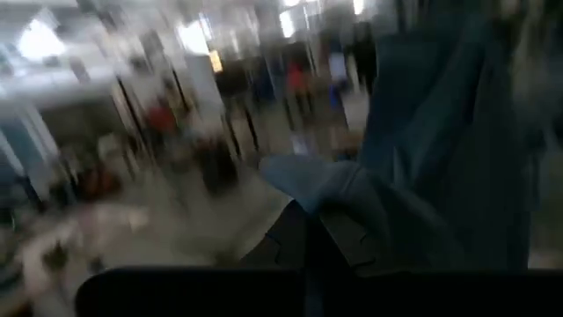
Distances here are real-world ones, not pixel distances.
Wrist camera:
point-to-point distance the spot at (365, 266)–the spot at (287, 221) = 0.030 metres
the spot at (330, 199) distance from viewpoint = 0.097 metres
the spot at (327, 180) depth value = 0.102 metres
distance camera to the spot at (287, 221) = 0.083 metres
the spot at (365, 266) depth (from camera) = 0.059 metres
